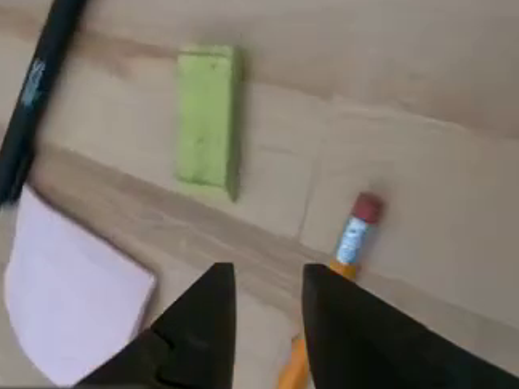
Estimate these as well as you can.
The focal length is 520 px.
**What distance is the orange pencil from the camera at, in centimeters?**
14.6 cm

**what is distance of the yellow-green eraser to the camera
In centimeters, please.**
15.8 cm

**What is the true length of the yellow-green eraser, not its size in pixels, in centimeters?**
4.7 cm

